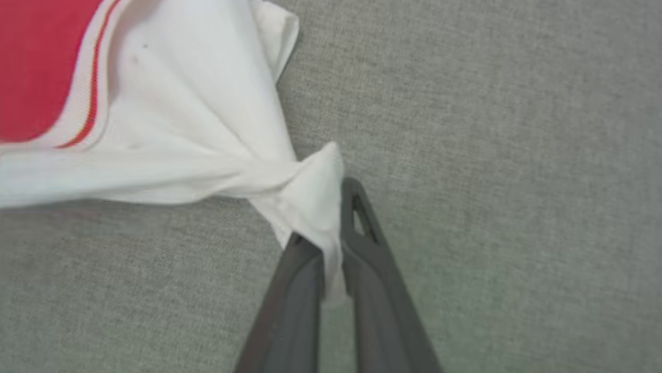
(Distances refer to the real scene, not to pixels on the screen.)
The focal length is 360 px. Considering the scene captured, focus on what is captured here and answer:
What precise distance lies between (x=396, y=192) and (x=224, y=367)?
0.302 ft

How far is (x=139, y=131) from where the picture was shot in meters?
0.130

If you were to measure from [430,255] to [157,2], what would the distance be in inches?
5.60

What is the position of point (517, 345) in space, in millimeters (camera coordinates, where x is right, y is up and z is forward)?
(74, -63, 144)

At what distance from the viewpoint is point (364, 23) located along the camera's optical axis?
0.466ft

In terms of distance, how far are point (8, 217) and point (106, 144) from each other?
0.049 metres

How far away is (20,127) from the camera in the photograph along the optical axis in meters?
0.133

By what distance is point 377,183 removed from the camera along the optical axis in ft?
0.468

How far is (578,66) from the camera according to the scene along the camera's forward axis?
0.149 metres

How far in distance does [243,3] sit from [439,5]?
80mm

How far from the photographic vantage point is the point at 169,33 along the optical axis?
129 millimetres

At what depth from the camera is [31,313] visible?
0.431ft

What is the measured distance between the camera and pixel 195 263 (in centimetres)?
13.7

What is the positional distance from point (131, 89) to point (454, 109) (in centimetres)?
12.6

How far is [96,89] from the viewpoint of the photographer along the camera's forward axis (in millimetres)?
131

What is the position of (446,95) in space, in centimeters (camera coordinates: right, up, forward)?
(4.8, 3.8, 14.5)

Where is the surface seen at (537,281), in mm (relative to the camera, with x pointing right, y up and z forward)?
(84, -39, 146)

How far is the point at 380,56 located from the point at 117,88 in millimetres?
101
